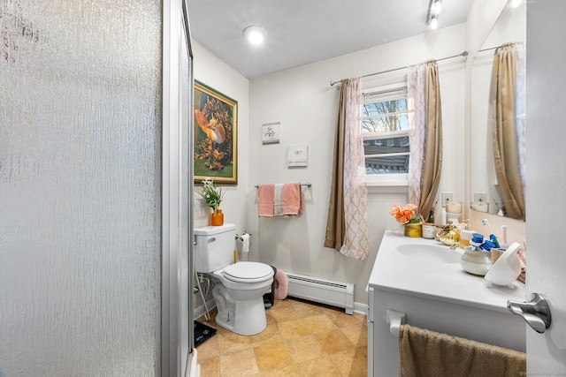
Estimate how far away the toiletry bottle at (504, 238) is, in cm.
99.1
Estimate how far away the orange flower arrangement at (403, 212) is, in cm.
161.5
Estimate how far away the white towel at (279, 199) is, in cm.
222.3
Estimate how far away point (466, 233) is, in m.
1.256
